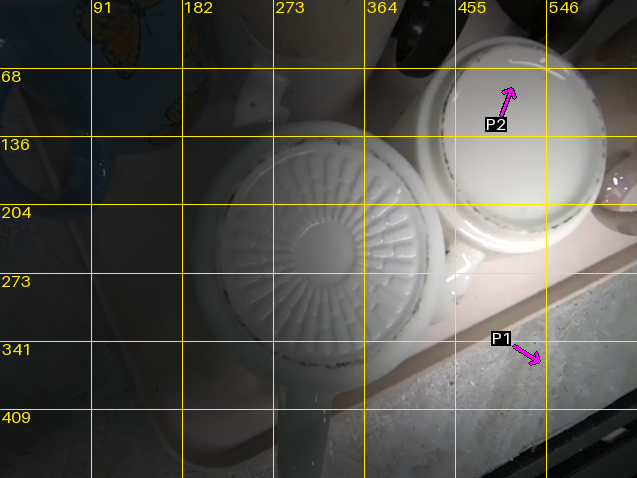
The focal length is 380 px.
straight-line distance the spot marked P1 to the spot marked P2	158 mm
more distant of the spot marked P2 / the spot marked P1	The spot marked P1
